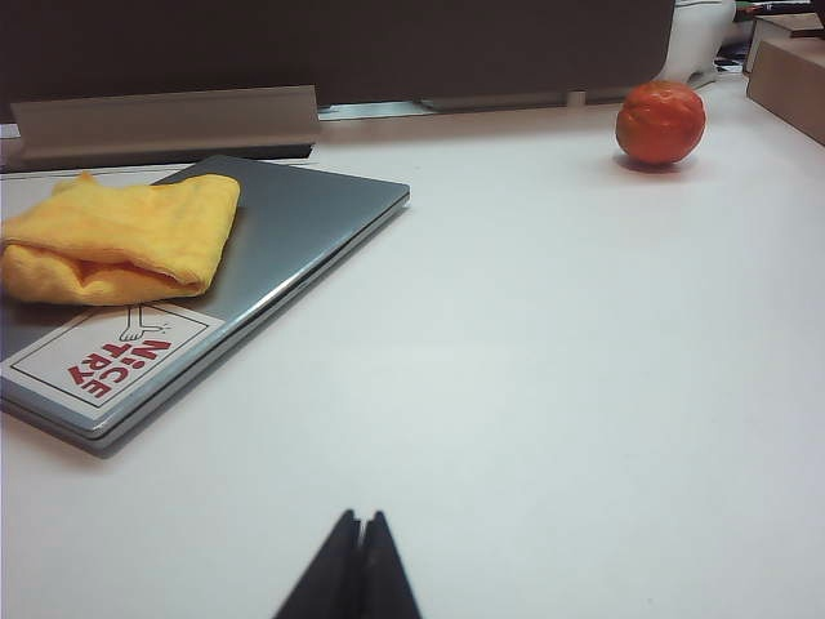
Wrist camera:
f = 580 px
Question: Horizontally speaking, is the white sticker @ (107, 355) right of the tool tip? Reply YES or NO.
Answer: NO.

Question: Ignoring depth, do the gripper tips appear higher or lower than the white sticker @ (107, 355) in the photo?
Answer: Lower.

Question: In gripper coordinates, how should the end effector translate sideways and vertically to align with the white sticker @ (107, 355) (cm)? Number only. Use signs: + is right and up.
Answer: [-17.2, -11.5]

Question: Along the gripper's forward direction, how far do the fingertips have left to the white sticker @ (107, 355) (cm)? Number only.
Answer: 20.4

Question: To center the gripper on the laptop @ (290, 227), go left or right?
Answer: left

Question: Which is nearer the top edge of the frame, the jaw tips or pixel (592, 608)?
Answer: The jaw tips.

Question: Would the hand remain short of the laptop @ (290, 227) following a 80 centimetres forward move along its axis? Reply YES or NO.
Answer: NO.

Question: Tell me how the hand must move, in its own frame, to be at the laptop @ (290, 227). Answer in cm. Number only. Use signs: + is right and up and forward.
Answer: [-10.0, -10.5, 36.0]

